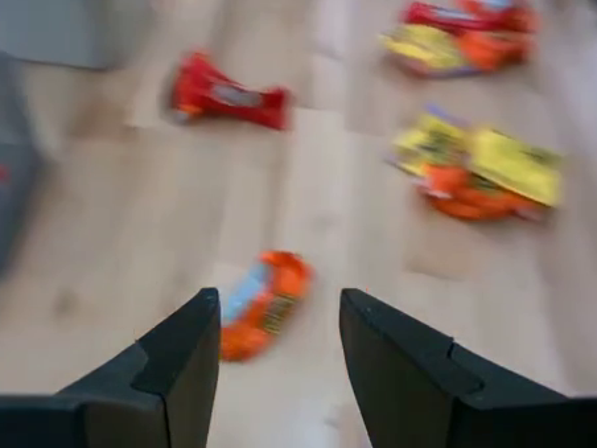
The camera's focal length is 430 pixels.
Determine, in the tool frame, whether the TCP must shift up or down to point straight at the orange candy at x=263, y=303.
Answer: down
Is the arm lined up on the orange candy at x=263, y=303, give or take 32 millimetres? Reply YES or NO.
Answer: NO
